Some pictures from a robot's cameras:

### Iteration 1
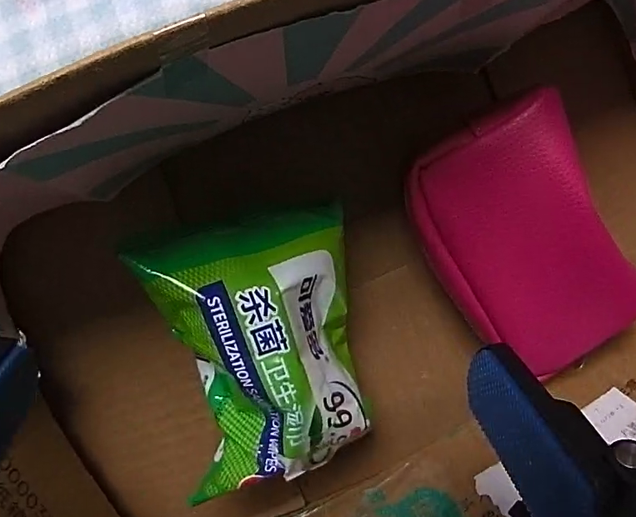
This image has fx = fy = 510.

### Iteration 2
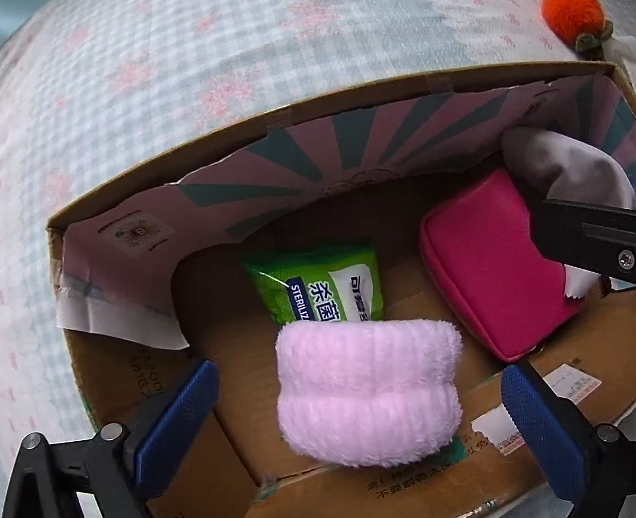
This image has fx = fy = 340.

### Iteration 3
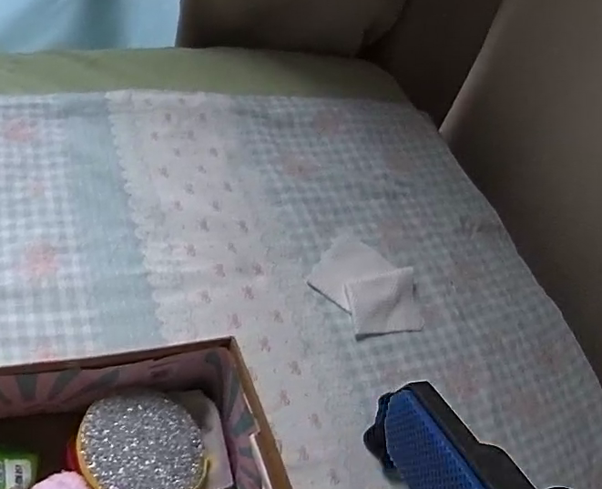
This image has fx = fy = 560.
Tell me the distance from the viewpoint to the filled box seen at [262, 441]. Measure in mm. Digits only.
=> 425
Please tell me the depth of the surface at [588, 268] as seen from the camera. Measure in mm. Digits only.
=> 869
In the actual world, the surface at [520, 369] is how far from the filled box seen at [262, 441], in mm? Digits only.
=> 399
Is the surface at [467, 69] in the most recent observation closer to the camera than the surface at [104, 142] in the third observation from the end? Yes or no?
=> no
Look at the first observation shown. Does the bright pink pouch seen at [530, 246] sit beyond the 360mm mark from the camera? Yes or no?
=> no
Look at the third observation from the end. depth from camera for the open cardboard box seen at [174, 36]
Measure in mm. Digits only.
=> 84
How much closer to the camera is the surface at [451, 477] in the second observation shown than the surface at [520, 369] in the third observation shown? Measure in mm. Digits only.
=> 557
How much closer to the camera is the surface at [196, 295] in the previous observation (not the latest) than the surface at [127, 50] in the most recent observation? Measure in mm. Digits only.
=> 613
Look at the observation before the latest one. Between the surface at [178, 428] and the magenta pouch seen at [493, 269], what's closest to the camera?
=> surface at [178, 428]
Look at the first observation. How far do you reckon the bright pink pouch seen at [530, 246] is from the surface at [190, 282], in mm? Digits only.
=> 110
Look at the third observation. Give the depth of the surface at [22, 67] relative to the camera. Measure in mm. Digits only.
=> 713
